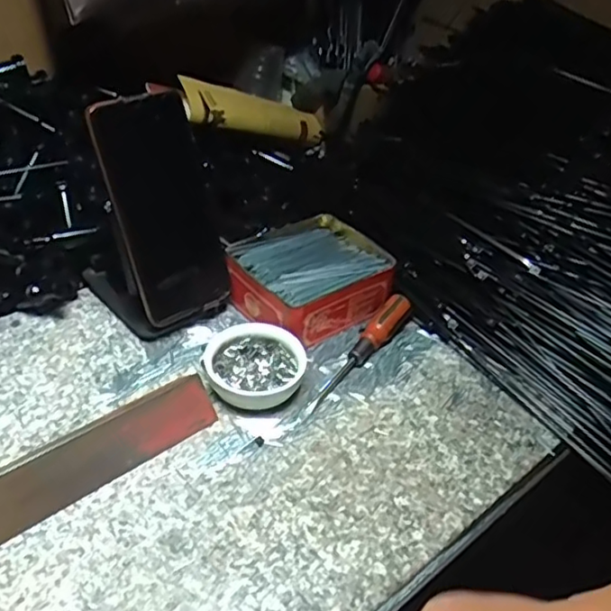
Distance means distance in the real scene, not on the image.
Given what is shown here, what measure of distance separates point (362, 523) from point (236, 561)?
0.081m

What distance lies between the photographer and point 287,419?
0.449 m

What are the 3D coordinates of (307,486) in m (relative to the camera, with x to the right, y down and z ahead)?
(0.001, 0.117, 0.406)

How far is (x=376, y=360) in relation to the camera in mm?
505

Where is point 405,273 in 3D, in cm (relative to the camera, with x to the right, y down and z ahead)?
(9.1, -2.9, 57.1)

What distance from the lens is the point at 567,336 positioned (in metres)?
0.514

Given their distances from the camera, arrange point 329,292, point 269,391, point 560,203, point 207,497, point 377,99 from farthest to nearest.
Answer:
1. point 377,99
2. point 560,203
3. point 329,292
4. point 269,391
5. point 207,497

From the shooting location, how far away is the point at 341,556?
0.370 meters

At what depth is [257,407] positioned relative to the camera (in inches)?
17.47

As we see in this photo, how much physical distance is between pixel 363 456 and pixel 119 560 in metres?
0.168

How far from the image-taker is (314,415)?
452mm

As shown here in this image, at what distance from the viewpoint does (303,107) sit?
0.807 meters

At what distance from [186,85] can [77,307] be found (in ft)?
0.886

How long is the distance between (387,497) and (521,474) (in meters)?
0.098

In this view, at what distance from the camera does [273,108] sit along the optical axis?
2.415 feet

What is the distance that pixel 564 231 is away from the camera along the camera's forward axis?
0.552 m

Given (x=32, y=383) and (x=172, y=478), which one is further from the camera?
(x=32, y=383)

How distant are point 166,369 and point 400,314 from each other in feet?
0.643

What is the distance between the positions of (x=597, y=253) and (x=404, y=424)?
234 mm

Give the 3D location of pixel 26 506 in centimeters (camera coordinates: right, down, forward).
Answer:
(-16.3, 11.7, 36.8)

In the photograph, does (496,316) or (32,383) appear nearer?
(32,383)

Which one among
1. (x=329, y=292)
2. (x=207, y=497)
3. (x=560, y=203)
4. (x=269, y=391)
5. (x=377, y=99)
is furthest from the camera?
(x=377, y=99)

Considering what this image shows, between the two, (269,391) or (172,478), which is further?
(269,391)
